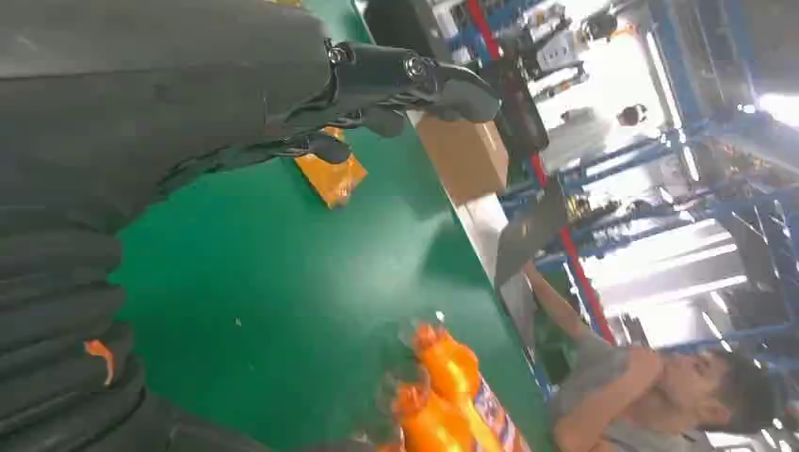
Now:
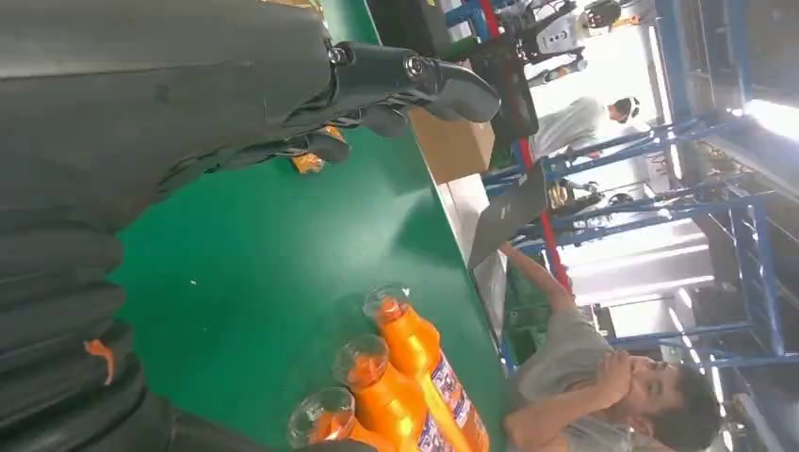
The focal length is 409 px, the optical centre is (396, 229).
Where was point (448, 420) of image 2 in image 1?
[494, 445]
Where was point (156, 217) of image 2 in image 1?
[199, 259]
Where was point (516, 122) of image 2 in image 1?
[526, 138]
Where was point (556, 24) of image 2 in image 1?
[554, 40]
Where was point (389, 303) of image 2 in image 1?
[424, 329]
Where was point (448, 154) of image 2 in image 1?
[465, 176]
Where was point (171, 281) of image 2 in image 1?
[216, 320]
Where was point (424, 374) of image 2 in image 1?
[466, 399]
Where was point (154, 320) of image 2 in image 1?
[204, 361]
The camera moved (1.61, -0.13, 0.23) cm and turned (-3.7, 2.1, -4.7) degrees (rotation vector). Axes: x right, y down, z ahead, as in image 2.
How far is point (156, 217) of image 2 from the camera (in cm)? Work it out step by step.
Same point in image 1: (199, 259)
Lens distortion: small
With the camera's turn undone = (199, 259) rotated by (3.7, -2.1, 4.7) degrees = (180, 216)
Parallax in x = 180 - 156 = 24 px
Pixels from centre = 180 - 396 = -216 px
Depth = (focal length × move right - pixels from centre × move ahead) / parallax = (409 × 1.61 - (-216) × 0.23) / 24 = (658.49 - (-49.68)) / 24 = 708.17 / 24 = 29.5 cm
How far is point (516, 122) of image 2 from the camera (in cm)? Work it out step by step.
Same point in image 1: (526, 138)
Lens distortion: small
With the camera's turn undone = (526, 138) rotated by (3.7, -2.1, 4.7) degrees = (520, 122)
Parallax in x = 520 - 516 = 4 px, too small to triangulate
Estimated depth ≈ 188.2 cm
